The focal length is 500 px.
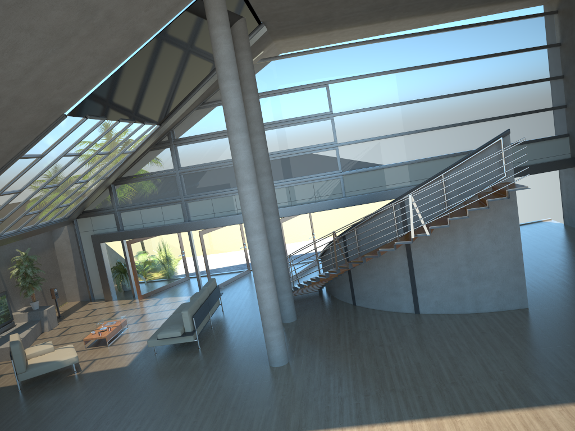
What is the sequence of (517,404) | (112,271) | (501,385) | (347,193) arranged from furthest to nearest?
(112,271)
(347,193)
(501,385)
(517,404)

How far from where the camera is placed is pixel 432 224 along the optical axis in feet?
30.5

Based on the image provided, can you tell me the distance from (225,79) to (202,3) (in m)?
1.43

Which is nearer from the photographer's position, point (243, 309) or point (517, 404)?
point (517, 404)

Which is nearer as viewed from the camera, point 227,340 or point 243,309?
point 227,340

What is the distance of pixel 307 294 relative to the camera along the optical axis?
44.6ft

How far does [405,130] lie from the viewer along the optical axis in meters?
15.0

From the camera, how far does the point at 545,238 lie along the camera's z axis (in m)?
15.2

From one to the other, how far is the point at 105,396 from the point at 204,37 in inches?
289

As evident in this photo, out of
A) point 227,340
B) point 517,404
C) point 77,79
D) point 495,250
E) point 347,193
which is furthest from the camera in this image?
point 347,193

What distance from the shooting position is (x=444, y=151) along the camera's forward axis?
1522 cm

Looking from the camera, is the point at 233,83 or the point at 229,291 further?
the point at 229,291

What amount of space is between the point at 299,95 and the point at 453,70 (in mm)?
4691

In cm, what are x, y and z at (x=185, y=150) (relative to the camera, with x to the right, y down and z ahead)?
(-318, -201, 1544)

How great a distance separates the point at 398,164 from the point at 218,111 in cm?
570

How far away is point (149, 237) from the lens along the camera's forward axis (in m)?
16.5

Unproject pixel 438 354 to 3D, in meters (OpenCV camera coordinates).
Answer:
(2.65, 2.44, 8.76)

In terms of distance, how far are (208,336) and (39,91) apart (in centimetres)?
648

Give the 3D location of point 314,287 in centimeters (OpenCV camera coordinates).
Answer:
(69, 184, 1282)

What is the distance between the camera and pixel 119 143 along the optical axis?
503 inches

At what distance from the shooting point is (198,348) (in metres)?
10.9

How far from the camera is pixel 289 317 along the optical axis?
11.6 meters

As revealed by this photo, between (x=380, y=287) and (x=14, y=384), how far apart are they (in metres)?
8.26
